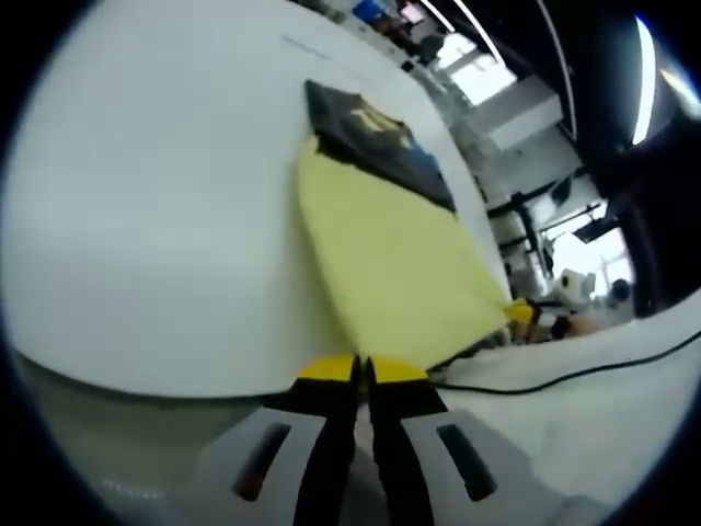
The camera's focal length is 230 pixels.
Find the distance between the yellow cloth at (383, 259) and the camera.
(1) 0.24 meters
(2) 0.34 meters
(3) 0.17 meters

1

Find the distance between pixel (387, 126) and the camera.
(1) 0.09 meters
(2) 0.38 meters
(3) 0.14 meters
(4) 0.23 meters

2

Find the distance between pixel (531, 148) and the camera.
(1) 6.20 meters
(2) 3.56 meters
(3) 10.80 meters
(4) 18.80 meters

2

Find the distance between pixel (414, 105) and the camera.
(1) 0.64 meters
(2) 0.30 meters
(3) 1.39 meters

1

